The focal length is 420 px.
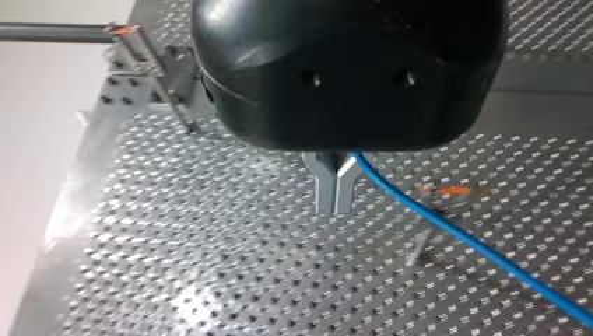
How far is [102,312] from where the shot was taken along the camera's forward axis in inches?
17.22

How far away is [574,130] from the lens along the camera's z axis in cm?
48.3

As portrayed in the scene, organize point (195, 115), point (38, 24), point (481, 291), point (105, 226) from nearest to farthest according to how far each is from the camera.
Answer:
point (481, 291) → point (105, 226) → point (195, 115) → point (38, 24)

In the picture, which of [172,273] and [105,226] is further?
[105,226]

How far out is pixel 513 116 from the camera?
49.8cm

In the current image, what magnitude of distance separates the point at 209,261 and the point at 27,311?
0.643 feet

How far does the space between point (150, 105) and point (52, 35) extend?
0.878 feet

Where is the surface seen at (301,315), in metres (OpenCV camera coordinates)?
(0.000, 0.132, 0.419)

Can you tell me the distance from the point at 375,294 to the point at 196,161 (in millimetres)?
256

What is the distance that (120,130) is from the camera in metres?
0.54

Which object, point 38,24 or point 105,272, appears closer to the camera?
point 105,272

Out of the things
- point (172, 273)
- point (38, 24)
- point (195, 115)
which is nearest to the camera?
point (172, 273)

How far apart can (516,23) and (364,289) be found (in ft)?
1.34

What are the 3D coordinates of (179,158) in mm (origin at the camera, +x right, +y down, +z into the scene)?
(-147, -27, 513)

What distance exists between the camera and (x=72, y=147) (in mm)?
550

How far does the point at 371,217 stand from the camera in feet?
1.50

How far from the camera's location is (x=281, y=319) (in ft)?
1.37

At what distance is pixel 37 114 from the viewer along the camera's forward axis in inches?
22.93

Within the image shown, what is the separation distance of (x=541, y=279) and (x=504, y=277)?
0.114 ft

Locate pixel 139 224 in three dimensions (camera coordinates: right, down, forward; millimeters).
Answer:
(-182, 49, 478)

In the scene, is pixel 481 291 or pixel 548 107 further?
pixel 548 107

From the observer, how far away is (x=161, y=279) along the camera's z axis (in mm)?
447

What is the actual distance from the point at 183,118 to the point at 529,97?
0.41 m
